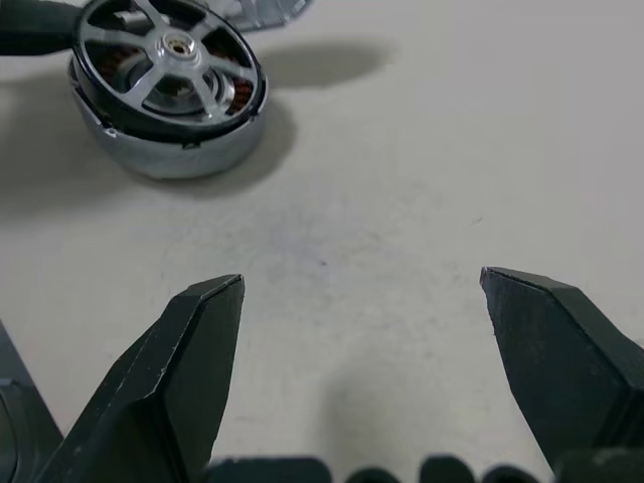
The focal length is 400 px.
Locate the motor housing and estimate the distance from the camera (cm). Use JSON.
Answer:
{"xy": [166, 152], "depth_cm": 17.3}

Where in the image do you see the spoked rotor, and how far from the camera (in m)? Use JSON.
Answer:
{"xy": [170, 59], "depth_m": 0.173}

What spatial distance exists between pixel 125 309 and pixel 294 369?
2.78 inches

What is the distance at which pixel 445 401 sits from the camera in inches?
5.43

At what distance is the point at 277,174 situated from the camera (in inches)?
7.72

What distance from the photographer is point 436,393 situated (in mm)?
140

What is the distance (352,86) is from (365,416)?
0.18 meters

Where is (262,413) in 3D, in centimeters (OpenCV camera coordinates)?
(-1.9, 5.8, 13.6)

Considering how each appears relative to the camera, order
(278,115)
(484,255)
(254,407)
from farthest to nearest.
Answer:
(278,115) > (484,255) > (254,407)

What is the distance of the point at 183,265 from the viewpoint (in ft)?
0.55

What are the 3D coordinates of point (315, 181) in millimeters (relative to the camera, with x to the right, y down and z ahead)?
(-2, -30, 194)

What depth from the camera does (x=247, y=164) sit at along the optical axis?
200mm

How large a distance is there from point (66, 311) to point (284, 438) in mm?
98

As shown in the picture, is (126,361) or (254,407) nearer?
(126,361)

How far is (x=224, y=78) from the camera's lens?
7.28 inches

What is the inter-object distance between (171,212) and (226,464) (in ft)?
0.48

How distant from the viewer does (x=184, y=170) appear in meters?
0.18

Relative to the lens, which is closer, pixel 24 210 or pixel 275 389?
pixel 275 389

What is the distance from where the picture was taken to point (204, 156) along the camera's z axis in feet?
0.59
